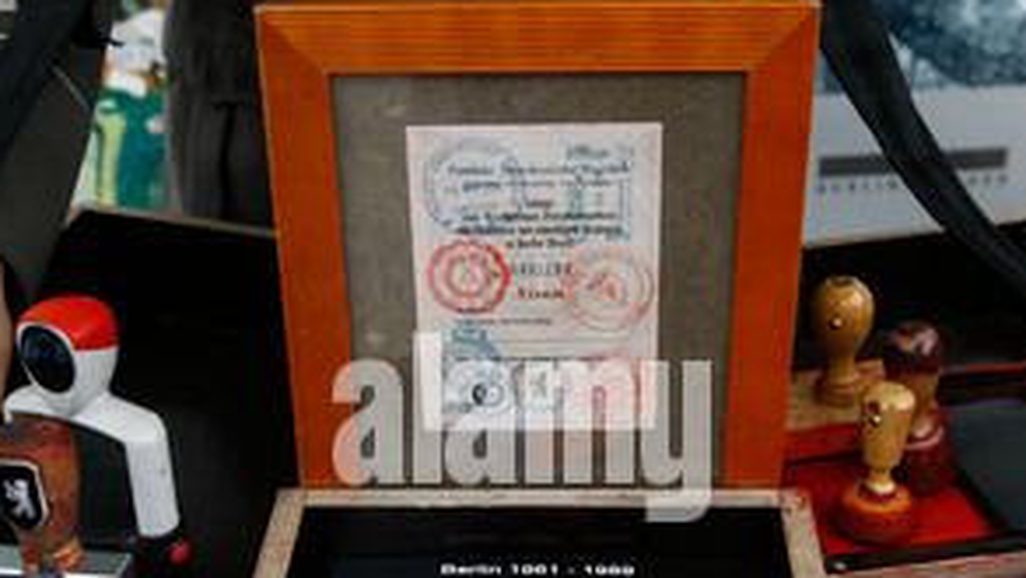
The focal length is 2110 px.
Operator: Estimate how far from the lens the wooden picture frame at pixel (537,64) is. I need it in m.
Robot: Around 0.692 m.
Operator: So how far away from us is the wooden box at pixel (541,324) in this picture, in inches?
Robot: Around 28.7 in.
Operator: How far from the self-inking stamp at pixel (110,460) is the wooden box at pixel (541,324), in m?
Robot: Around 0.155 m.
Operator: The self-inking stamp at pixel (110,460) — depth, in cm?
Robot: Around 68.4 cm.
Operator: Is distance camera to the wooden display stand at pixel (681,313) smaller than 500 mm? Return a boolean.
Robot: False
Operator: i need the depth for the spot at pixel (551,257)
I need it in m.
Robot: Around 0.722 m.
